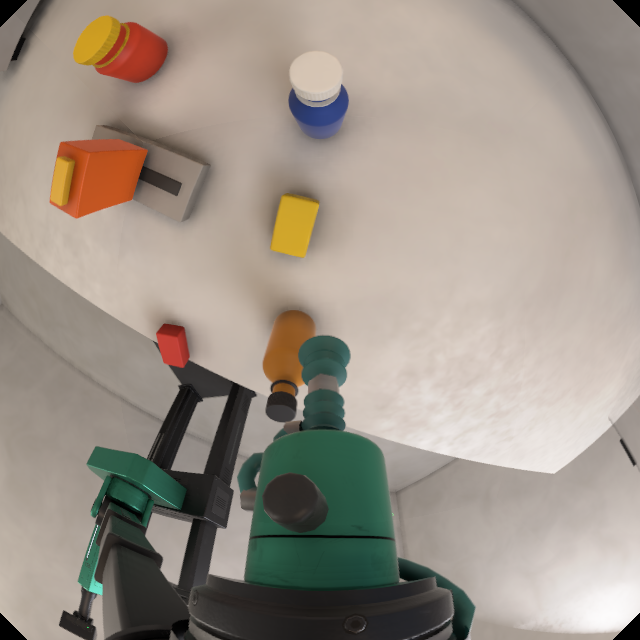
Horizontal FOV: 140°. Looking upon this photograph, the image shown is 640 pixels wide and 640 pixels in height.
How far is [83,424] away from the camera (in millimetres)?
1404

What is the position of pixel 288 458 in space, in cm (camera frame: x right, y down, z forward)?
(-0.8, 3.6, 6.1)

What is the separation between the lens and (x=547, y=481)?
4.014 feet

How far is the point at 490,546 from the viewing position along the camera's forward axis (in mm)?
1280

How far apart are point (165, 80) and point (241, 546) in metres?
2.469

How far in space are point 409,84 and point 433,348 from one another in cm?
34.4

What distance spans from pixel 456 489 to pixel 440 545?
2.042ft

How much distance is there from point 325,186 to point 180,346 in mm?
284

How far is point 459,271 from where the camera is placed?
293mm

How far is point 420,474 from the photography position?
7.820ft

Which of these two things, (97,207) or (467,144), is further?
(467,144)

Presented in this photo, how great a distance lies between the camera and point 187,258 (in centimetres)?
29.1

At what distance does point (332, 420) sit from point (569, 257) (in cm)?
44.5

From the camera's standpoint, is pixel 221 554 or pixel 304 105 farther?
pixel 221 554

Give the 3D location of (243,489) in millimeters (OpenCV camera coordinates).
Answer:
(-25, 55, 70)

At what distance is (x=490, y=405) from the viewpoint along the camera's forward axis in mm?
438

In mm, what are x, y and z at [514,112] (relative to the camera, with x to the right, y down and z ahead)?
(230, -246, 176)

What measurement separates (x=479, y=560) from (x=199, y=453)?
2.691m

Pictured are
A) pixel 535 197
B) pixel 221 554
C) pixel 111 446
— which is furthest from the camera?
pixel 111 446

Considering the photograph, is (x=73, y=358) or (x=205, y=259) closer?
(x=205, y=259)

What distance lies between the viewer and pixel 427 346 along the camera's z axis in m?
0.356

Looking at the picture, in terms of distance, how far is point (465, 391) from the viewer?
411 mm

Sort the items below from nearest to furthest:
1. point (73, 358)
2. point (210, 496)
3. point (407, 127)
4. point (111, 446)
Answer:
point (407, 127), point (210, 496), point (111, 446), point (73, 358)
